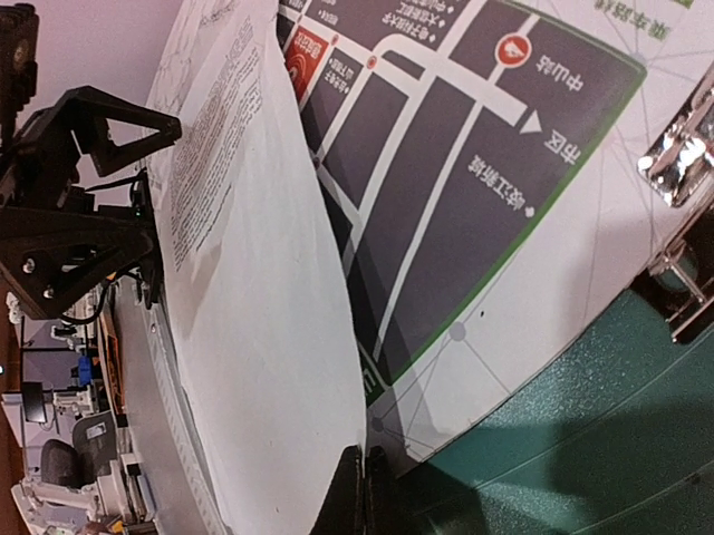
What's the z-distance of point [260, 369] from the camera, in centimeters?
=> 15.0 centimeters, roughly.
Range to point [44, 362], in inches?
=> That's 110.1 inches.
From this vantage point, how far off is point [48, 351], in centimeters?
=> Looks like 287.3 centimeters.
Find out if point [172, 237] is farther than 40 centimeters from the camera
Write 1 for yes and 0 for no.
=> 0
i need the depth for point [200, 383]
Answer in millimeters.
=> Maybe 216 millimeters.
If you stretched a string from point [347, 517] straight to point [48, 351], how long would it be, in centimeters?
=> Just about 427.5 centimeters.
